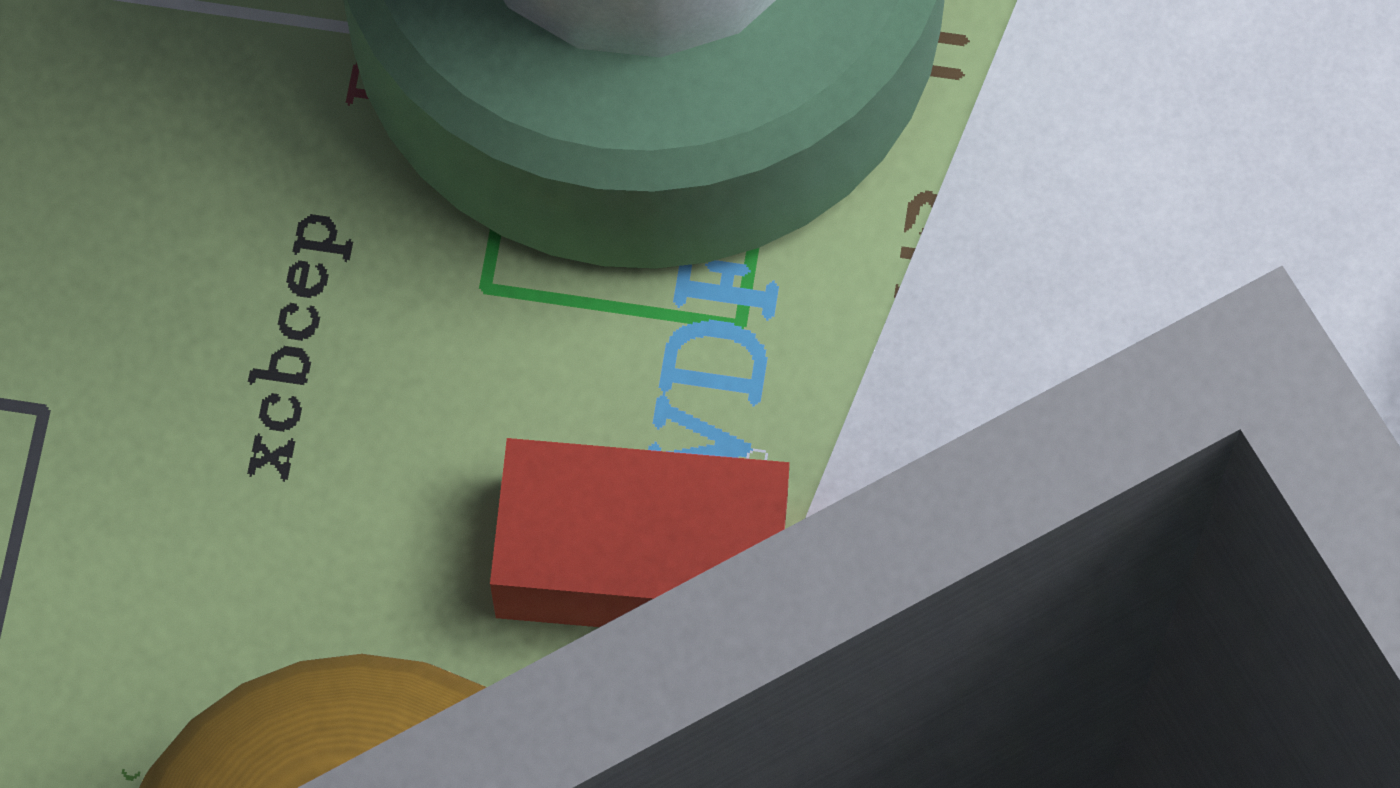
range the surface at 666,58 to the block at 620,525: 0.06 metres
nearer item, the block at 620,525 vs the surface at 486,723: the surface at 486,723
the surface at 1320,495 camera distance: 0.32 metres
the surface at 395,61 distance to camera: 0.54 metres
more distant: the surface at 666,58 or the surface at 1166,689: the surface at 666,58
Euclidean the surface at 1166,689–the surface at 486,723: 0.09 metres
